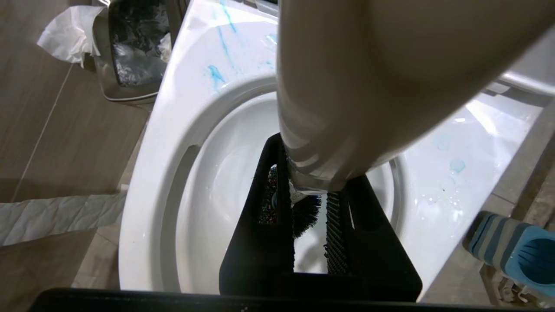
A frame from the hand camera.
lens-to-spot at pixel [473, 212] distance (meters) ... 0.285
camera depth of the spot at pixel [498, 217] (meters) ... 0.568
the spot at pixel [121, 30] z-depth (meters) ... 0.524
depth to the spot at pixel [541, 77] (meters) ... 0.229
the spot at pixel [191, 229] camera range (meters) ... 0.415
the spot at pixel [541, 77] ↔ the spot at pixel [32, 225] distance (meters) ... 0.741
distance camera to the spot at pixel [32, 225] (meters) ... 0.503
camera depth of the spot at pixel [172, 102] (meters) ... 0.342
